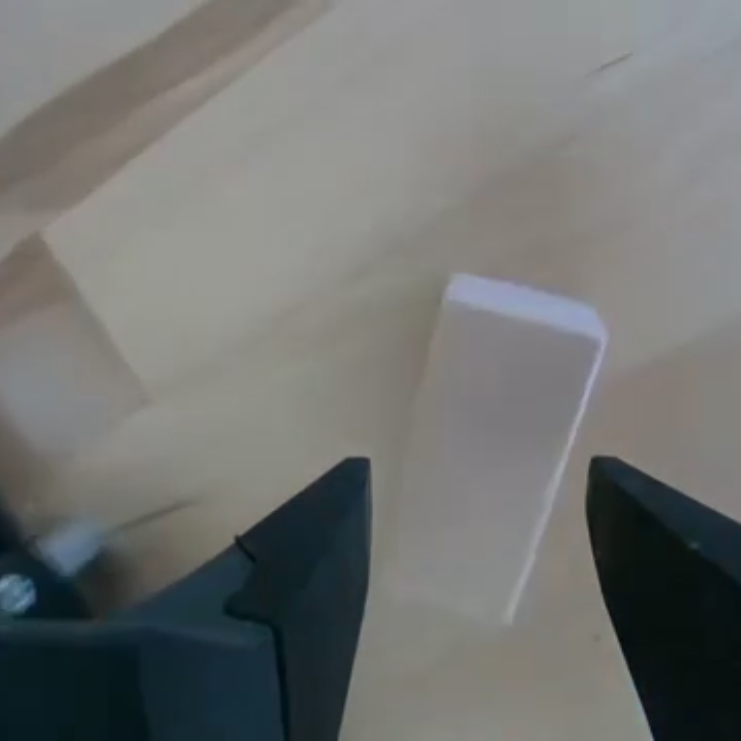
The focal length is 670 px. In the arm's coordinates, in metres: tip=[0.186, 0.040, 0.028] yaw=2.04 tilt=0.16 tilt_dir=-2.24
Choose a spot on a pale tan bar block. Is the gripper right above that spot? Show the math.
Pale tan bar block: at (497, 437)
Where the gripper would land: (468, 431)
Offset right in the picture ≈ 0.006 m
Offset up in the picture ≈ -0.001 m
Picture right, in the arm's axes = (cos(yaw), sin(yaw)) = (cos(2.04), sin(2.04)) = (-0.452, 0.892)
Picture up, in the arm's axes = (-sin(yaw), cos(yaw)) = (-0.892, -0.452)
Move = offset right · picture right + offset up · picture up = 0.006 · (-0.452, 0.892) + (-0.001) · (-0.892, -0.452) = (-0.002, 0.006) m
New position = tip + move = (0.186, 0.040) + (-0.002, 0.006) = (0.184, 0.046) m
Length of the move = √((-0.002)² + 0.006²) = 0.006 m
Lined up (within 0.02 m)? 0.006 < 0.02, so yes
